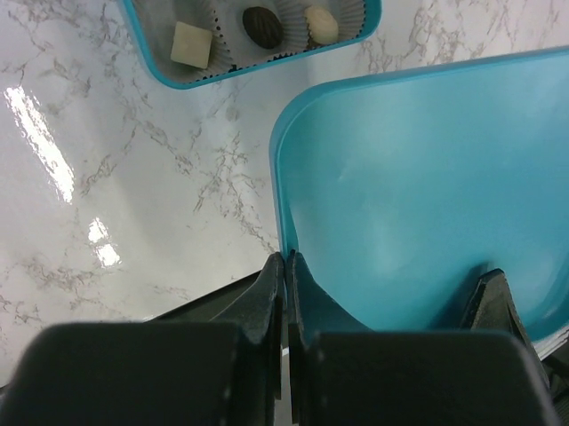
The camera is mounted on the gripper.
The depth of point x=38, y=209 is 26.9 cm.
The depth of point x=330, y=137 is 12.8 cm.
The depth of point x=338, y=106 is 12.4 cm.
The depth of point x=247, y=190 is 34.2 cm.
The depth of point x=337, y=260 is 15.3 cm.
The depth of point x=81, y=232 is 28.9 cm.
